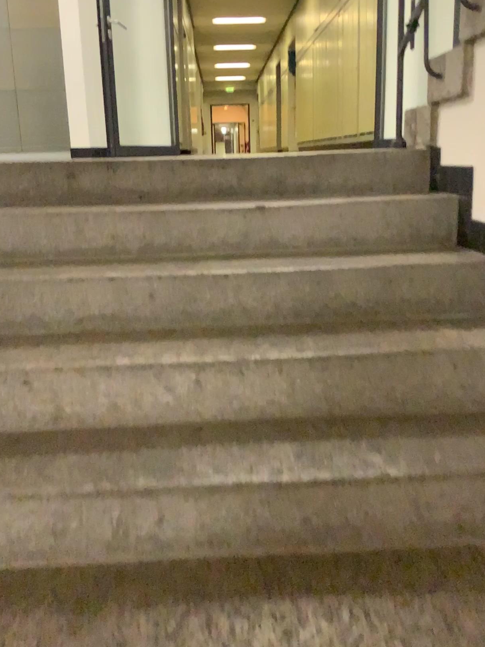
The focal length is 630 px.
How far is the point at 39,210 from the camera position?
2.08 metres

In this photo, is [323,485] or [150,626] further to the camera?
[323,485]

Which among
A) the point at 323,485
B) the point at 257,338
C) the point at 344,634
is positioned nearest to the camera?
the point at 344,634

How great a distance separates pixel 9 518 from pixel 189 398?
47cm

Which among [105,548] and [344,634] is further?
[105,548]

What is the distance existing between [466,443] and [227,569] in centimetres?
61

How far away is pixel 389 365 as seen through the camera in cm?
155

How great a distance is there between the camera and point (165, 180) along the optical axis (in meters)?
2.16

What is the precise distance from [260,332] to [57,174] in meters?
1.10

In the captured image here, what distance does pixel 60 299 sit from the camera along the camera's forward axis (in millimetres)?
1805

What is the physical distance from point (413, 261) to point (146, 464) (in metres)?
0.95

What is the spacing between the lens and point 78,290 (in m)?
1.83

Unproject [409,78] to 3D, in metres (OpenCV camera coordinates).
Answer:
(0.62, -0.90, 2.28)

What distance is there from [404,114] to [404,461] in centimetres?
151

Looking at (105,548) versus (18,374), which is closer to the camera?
(105,548)

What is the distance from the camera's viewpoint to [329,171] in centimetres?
218

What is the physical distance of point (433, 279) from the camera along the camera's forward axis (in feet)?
5.90

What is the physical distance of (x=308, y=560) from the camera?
1.25 meters

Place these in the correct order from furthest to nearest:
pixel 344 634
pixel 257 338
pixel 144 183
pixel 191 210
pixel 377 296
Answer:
pixel 144 183, pixel 191 210, pixel 377 296, pixel 257 338, pixel 344 634

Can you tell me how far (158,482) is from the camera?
1291 millimetres

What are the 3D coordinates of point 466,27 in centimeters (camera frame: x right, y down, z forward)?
(64, -84, 176)

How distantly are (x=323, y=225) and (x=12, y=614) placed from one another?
1.36m

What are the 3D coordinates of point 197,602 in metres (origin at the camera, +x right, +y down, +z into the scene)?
(-0.08, 0.50, 1.17)
